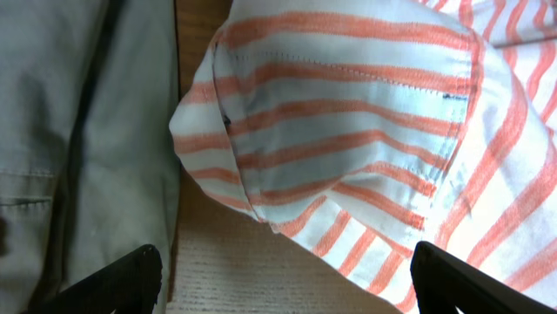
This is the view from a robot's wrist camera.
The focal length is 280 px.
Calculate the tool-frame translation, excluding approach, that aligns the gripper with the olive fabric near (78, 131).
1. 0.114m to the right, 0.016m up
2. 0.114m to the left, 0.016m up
2
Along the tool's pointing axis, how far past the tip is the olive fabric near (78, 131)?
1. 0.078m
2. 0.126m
1
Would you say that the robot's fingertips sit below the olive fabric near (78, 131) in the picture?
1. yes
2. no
1
